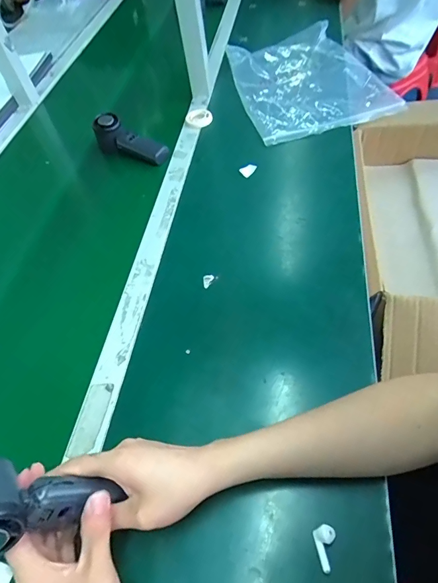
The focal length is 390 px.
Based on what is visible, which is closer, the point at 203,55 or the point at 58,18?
the point at 203,55

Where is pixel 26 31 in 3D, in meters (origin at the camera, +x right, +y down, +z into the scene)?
(-0.599, -0.811, 1.200)

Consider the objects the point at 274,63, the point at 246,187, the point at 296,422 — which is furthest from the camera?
the point at 274,63

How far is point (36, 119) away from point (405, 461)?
103.9 centimetres

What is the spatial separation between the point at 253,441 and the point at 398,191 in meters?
0.599

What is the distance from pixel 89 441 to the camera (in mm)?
434

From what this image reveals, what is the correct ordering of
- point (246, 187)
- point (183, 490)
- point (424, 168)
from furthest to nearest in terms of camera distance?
point (424, 168) > point (246, 187) > point (183, 490)

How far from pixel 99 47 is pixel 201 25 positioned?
3.520 ft

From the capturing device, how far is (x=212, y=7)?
3.731 ft

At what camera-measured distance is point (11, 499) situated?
289 mm

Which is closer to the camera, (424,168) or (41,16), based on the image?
(424,168)

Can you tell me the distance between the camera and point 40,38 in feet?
3.785

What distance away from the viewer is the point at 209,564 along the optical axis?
0.358 meters

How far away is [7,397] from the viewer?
592 mm

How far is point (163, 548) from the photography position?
0.364m

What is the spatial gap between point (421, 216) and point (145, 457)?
589 millimetres

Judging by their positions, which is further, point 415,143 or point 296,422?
point 415,143

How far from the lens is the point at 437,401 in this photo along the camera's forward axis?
344 millimetres

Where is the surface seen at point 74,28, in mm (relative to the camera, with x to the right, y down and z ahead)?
(-431, -786, 1147)

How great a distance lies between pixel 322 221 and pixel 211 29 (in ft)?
2.990

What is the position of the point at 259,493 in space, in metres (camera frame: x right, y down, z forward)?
(0.040, 0.202, 0.384)

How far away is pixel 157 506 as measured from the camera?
1.076 ft

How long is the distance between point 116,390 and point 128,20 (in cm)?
165.5
